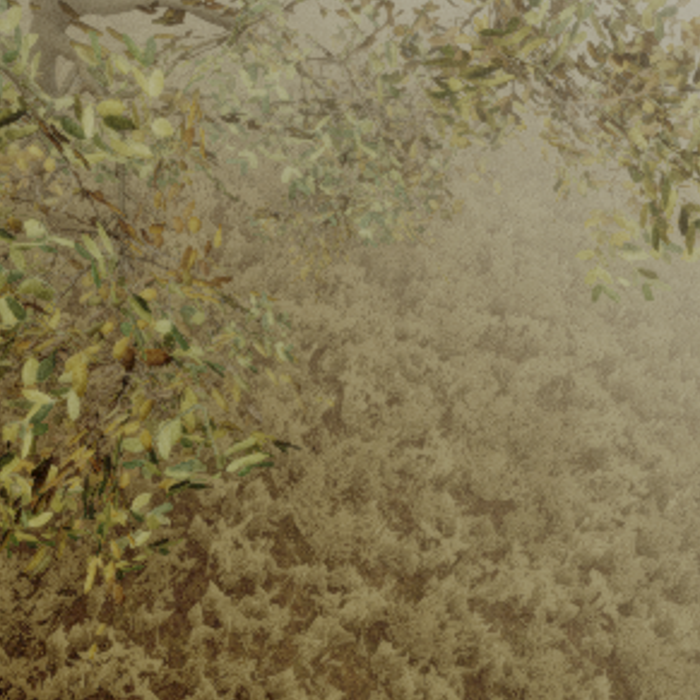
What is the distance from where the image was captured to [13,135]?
3.73 metres

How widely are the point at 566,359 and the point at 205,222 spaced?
15.6 feet

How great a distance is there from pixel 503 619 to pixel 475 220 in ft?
18.4

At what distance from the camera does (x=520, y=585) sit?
7.42m

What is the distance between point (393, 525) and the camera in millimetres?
7940

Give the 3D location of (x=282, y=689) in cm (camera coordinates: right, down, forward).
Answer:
(-52, 249, 644)

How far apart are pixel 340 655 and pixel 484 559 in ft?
6.07

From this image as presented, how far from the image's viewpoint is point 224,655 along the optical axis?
6559mm

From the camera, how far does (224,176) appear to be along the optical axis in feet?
32.1

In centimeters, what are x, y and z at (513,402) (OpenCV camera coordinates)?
(193, 54, 947)

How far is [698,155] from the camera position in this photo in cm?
385

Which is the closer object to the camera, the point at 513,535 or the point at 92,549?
the point at 92,549

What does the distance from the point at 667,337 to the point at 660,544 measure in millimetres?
3251

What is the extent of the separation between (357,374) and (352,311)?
724 mm

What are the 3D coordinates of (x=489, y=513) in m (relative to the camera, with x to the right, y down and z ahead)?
(1.34, 1.49, 7.88)

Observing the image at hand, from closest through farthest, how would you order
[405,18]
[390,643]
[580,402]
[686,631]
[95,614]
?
[95,614] → [390,643] → [686,631] → [580,402] → [405,18]

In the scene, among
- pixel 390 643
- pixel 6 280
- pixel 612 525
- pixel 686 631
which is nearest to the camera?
pixel 6 280

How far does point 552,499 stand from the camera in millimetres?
8299

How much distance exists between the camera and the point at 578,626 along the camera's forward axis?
314 inches

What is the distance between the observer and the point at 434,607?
7.16 m

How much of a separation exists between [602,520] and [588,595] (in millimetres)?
915

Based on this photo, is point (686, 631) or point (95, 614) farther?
point (686, 631)
